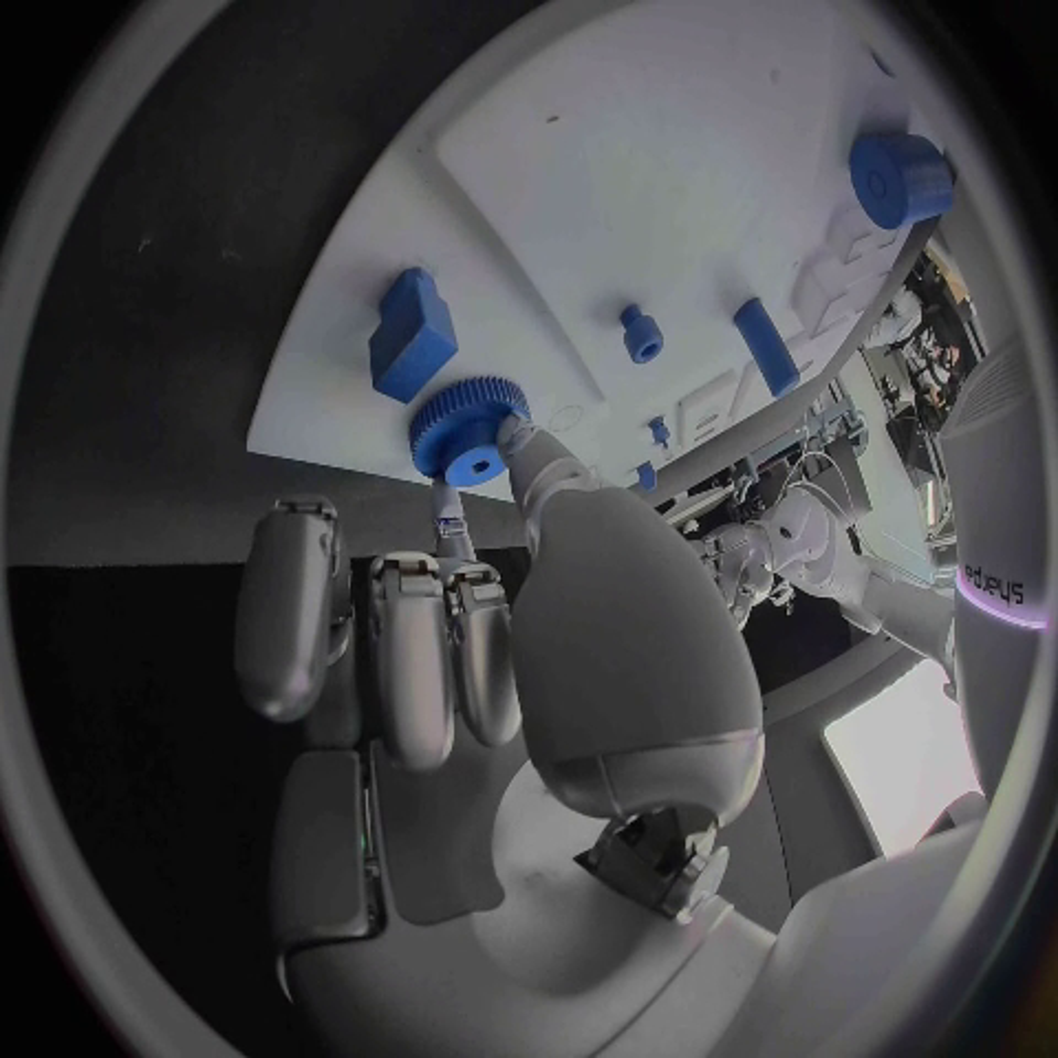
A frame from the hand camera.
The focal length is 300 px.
**Question:** Does a 2 inches opening suffice to grasp the small blue block located at (413, 340) across its width?
(A) No
(B) Yes
**Answer:** (B)

**Question:** Which lies at a shorter distance from the camera: the small blue block located at (413, 340) or the blue cylinder located at (754, 325)?
(A) the small blue block
(B) the blue cylinder
**Answer:** (A)

**Question:** Can you tell how far the blue gear located at (452, 435) is from the camera?
(A) 22 inches
(B) 5 inches
(C) 10 inches
**Answer:** (B)

